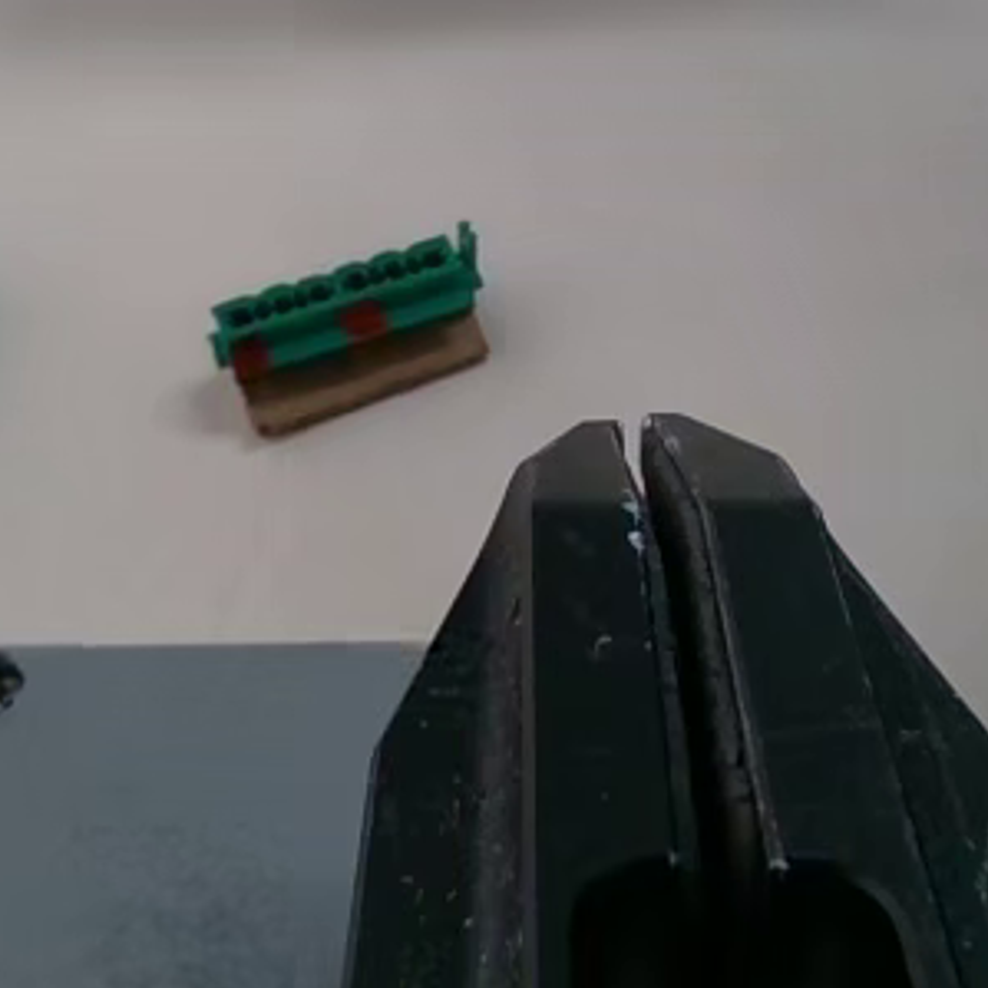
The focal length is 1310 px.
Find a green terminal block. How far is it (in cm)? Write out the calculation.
Position in the image: (421, 285)
Endpoints: (217, 349), (477, 264)
Apparent size = sqrt((477 - 217)^2 + (349 - 264)^2) = 274 px
True size ≈ 4.4 cm
Depth = focal length * true size / apparent size = 1310 * 4.4 / 274 = 21.0 cm
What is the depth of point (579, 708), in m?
0.063
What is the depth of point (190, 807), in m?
0.120
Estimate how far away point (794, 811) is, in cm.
5.9
